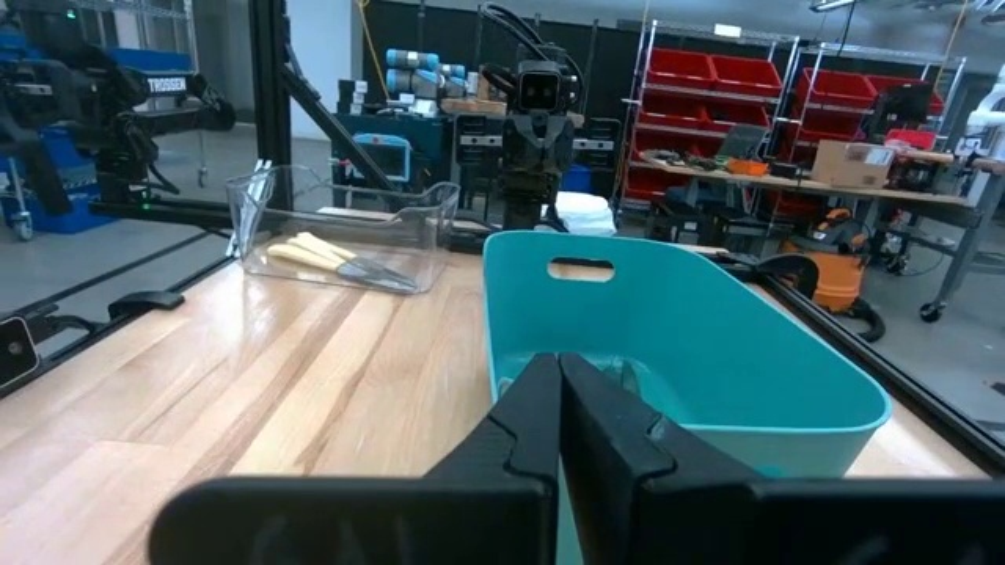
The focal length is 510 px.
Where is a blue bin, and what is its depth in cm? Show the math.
Position in the image: (745, 377)
Endpoints: (486, 298), (891, 405)
Apparent span = sqrt((891 - 486)**2 + (405 - 298)**2) = 419 px
Physical span ~ 27.9 cm
Distance from the camera = focal length * physical span / apparent span = 510 * 27.9 / 419 = 34.0 cm
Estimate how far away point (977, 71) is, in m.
3.581
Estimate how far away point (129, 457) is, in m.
0.300
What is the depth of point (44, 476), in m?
0.281
